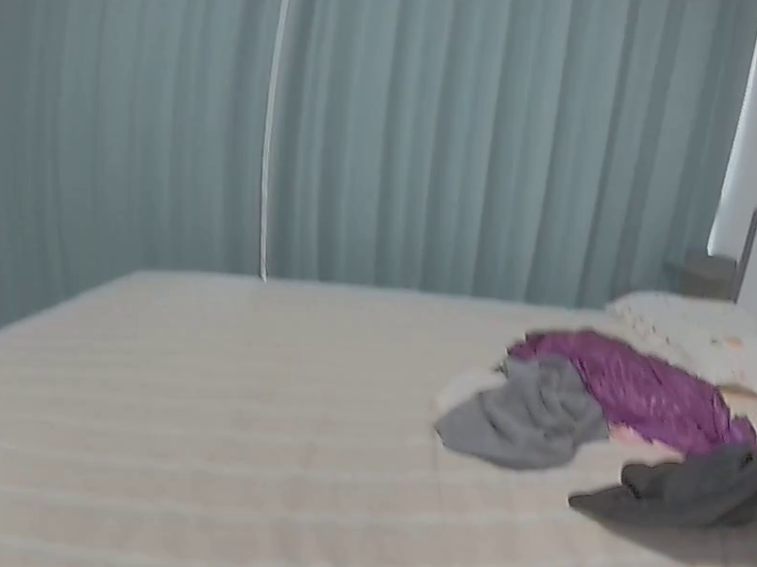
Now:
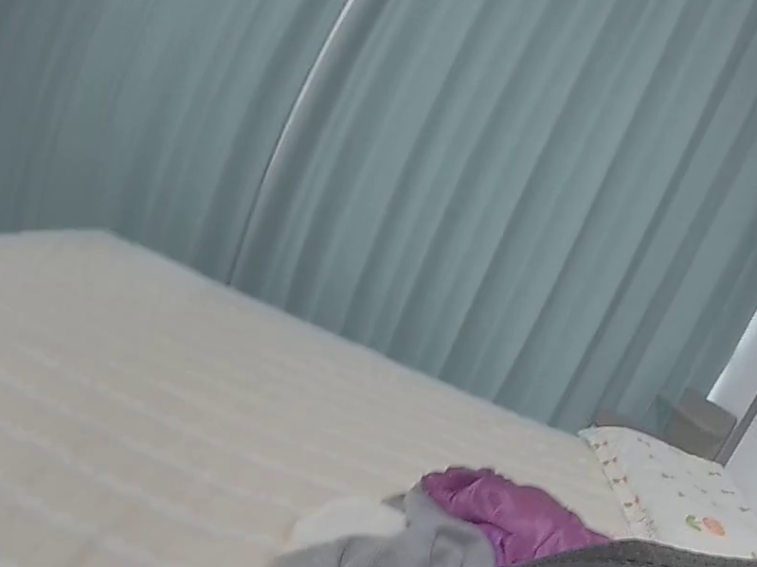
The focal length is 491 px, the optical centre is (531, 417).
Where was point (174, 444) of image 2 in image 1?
[321, 380]
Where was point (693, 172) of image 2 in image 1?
[638, 56]
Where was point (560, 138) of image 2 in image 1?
[511, 62]
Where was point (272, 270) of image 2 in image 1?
[296, 254]
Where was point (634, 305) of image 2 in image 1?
[619, 188]
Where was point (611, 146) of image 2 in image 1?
[558, 55]
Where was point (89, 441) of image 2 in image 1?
[263, 394]
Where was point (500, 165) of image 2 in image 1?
[466, 101]
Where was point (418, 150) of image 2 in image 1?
[391, 111]
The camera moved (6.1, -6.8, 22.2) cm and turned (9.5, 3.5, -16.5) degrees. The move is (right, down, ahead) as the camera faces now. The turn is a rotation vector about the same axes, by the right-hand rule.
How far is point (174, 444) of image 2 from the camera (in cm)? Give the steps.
In image 1: (321, 380)
Lens distortion: too large to triangulate
Depth ≈ 50.4 cm
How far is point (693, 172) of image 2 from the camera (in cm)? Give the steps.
In image 1: (638, 56)
Lens distortion: too large to triangulate
Depth ≈ 150.1 cm
